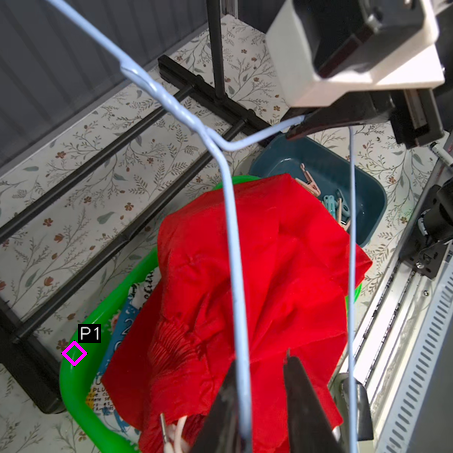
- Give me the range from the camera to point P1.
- Looks like 305 millimeters.
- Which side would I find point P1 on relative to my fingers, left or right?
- Looks like left.
